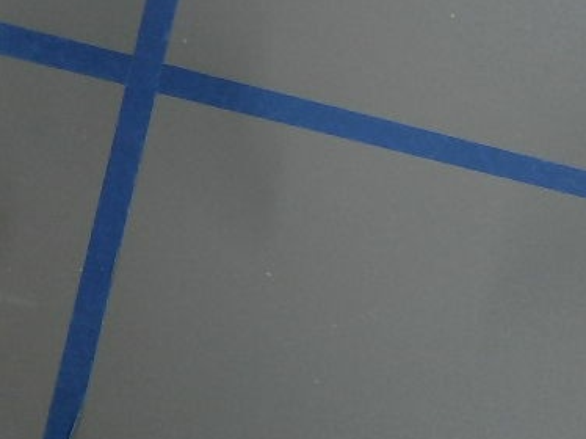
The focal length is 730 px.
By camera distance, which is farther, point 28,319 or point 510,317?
point 510,317

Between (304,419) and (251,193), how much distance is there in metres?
0.082

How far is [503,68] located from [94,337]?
17.2cm

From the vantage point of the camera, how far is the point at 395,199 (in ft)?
0.852

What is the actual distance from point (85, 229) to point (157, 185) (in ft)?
0.090

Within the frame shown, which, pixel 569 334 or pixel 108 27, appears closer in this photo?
pixel 108 27

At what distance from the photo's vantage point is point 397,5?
254mm

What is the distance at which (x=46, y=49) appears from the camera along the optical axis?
0.241 meters

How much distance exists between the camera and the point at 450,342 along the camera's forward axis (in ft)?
0.875

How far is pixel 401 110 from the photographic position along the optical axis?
257 millimetres

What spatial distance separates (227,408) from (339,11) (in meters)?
0.144

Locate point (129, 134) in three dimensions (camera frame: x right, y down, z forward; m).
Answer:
(-0.054, -0.029, 0.247)

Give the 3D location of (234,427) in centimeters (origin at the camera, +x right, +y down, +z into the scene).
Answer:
(-2.0, 7.2, 25.9)

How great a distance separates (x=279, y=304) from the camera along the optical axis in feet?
0.845

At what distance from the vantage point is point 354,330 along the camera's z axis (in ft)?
0.859

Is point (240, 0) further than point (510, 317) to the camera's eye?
No

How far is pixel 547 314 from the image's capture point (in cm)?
27.0

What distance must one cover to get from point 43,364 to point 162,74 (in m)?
0.104

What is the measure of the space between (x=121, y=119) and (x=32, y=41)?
37 millimetres

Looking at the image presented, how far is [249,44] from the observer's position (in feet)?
0.818

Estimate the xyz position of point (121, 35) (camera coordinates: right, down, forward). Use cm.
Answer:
(-5.7, -6.1, 24.4)
